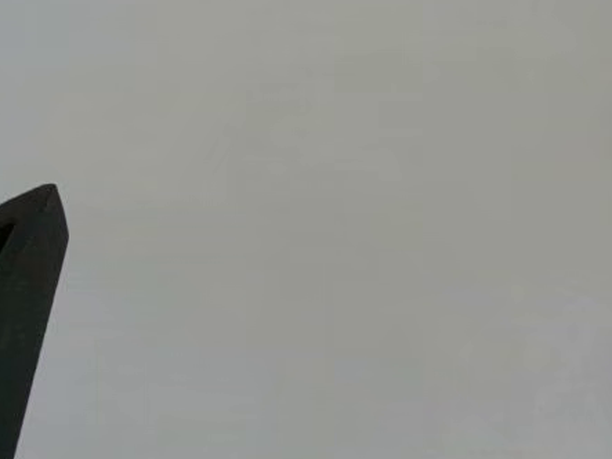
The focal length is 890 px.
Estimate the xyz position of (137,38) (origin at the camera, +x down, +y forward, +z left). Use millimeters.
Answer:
(-103, 486, 90)

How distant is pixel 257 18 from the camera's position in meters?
0.490

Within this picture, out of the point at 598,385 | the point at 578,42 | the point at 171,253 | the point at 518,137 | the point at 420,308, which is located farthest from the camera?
the point at 578,42

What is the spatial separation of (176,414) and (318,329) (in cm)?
6.1

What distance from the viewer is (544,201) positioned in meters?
0.376

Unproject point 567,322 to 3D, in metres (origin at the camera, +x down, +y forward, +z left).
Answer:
(0.035, 0.331, -0.099)

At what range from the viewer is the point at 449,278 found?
35.1 centimetres

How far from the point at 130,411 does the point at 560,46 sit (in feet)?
0.923

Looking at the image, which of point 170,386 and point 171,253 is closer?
point 170,386

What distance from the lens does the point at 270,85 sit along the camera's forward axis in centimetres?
44.8

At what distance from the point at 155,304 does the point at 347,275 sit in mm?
77

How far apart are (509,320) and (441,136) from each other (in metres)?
0.110

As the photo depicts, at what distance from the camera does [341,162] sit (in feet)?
1.325

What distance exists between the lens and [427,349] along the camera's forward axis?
32.8 cm

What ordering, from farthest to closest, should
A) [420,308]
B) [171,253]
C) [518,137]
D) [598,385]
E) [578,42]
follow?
[578,42]
[518,137]
[171,253]
[420,308]
[598,385]

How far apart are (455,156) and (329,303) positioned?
10.0 centimetres

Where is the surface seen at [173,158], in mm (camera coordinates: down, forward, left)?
(-32, 415, 60)

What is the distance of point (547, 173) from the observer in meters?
0.389

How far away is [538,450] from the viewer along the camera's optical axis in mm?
296

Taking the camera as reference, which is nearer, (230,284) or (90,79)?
(230,284)

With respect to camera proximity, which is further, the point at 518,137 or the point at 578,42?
the point at 578,42

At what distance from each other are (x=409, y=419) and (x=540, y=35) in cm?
24.1

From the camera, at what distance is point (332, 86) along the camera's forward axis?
44.4cm
